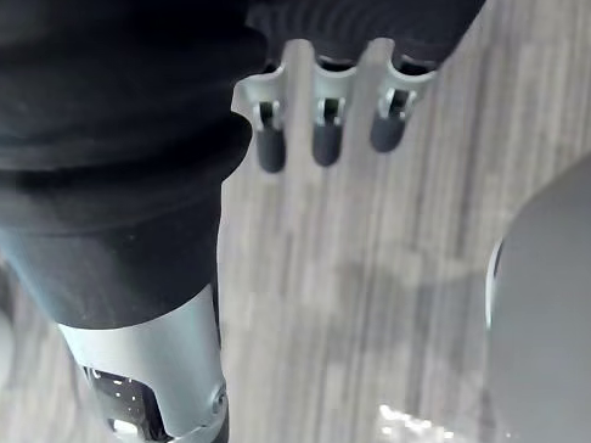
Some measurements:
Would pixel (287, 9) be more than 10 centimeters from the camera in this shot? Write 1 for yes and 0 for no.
0
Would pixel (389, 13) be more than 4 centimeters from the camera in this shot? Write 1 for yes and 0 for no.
1
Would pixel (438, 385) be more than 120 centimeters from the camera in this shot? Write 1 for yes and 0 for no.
0
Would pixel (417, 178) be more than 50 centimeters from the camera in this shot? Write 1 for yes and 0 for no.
1
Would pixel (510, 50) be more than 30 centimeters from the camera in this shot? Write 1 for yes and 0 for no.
1
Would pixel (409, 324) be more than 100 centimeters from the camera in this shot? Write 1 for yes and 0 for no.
0
